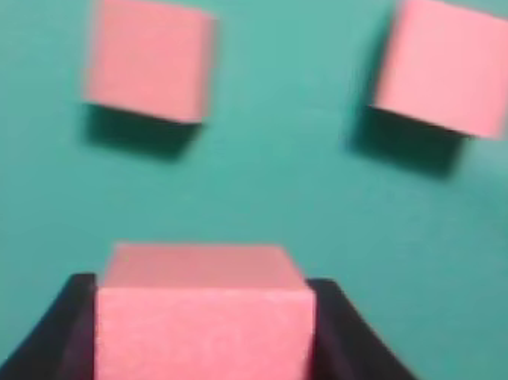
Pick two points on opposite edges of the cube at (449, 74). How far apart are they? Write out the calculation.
Real size ≈ 3.0 cm
Opposite edges: (436, 124), (467, 9)
Size in the image = √((467 - 436)² + (124 - 9)²) = 119 px
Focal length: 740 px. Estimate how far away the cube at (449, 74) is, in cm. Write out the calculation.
Distance = focal length · real size / size in the image = 740 · 3.0 / 119 = 18.7 cm
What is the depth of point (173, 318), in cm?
10.3
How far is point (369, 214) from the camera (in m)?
0.22
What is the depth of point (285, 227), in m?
0.22
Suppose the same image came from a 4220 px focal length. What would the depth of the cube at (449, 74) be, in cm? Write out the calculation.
Distance = focal length · real size / size in the image = 4220 · 3.0 / 119 = 106.4 cm
